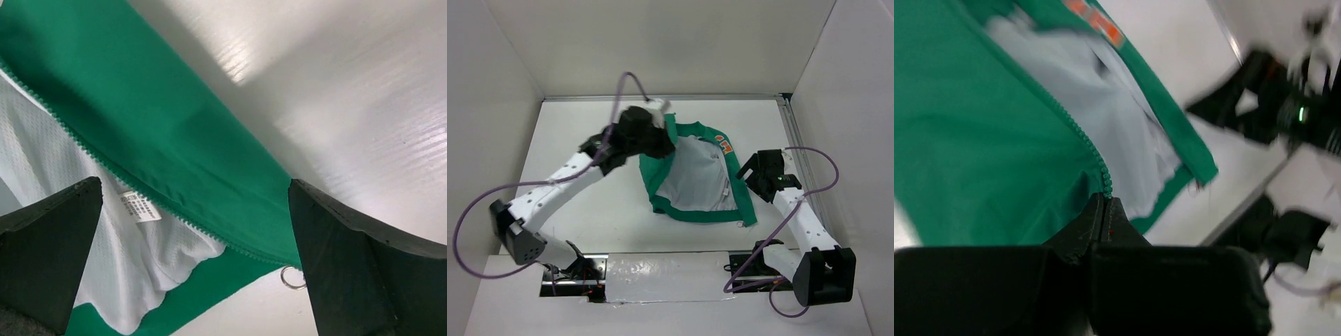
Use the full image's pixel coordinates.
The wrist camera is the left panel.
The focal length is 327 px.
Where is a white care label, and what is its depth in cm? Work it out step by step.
Location: (137, 207)
Opposite edges: (125, 191), (151, 220)
Size in the image = sqrt((151 - 125)**2 + (220 - 191)**2) = 39 px
Physical size ~ 2.7 cm
Distance from the camera = focal length * physical size / size in the image = 327 * 2.7 / 39 = 22.6 cm
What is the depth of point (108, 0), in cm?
19.0
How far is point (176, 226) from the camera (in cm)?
23.7
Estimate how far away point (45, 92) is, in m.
0.195
